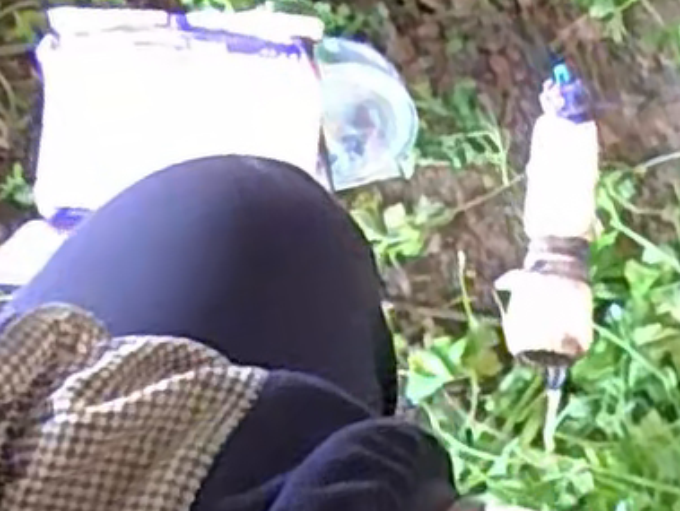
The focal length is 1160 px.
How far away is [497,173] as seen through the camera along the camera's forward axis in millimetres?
1005

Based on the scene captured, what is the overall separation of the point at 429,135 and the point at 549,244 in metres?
0.367

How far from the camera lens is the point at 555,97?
0.699 meters

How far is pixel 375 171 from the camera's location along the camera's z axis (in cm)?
96.0

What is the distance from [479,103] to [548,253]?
0.394m

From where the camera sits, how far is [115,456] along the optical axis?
1.057ft

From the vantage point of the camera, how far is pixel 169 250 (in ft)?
1.552

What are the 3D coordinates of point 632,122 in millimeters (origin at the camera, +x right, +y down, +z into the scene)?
(258, -117, 1020)

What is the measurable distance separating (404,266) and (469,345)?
0.331ft

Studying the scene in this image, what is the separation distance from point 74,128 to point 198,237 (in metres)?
0.348

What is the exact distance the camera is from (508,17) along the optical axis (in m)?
1.100

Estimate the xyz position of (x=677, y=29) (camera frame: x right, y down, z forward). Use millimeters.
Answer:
(314, -210, 1073)

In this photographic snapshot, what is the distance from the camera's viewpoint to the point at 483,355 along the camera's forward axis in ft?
2.914

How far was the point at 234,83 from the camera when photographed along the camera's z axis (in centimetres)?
74.4

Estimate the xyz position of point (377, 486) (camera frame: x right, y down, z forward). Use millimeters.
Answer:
(10, 62, 313)

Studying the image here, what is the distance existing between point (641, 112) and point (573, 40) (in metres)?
0.101

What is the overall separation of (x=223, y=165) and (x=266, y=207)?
25 millimetres

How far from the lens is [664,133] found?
1016mm
